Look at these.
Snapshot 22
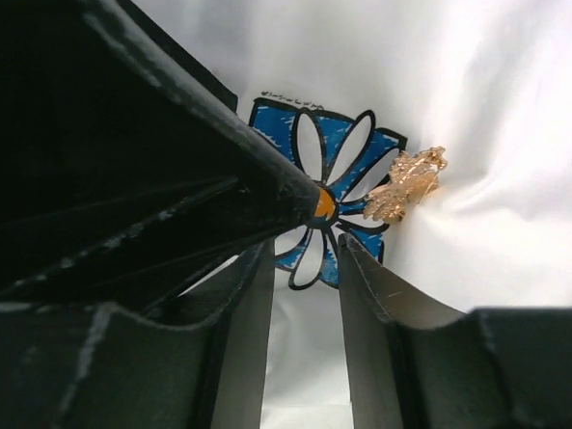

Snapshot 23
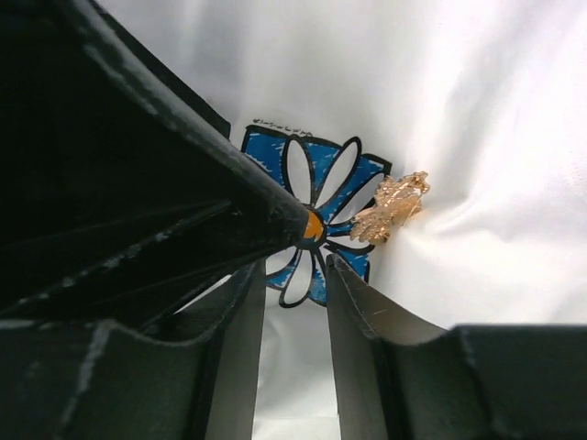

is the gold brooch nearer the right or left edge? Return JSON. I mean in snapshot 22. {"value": "right"}
